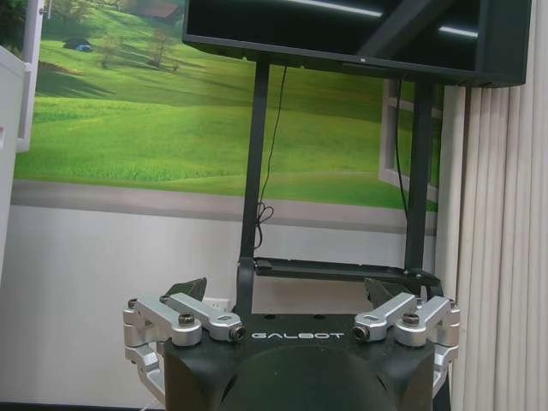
**Question:** Need depth of the spot at column 117, row 181 from the camera. A rough figure will do.
**Answer:** ~110 cm

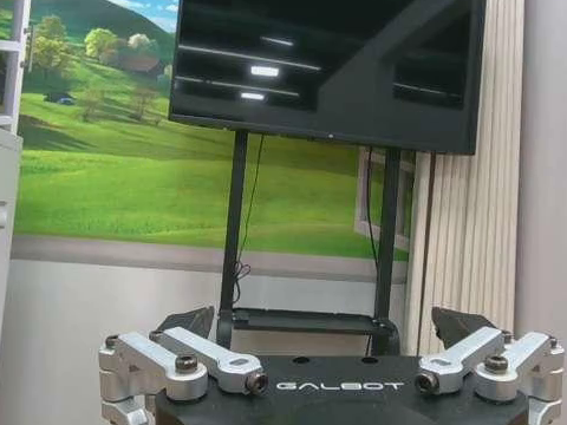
**Question:** Need depth of the spot at column 300, row 2 from the camera. A rough figure will do.
**Answer:** ~138 cm

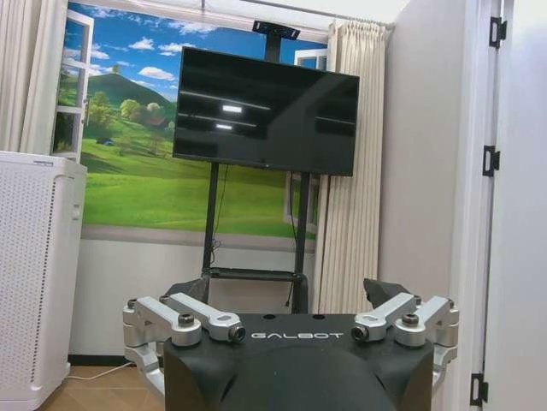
**Question:** Need depth of the spot at column 251, row 105 from the camera. A rough figure will do.
**Answer:** ~173 cm

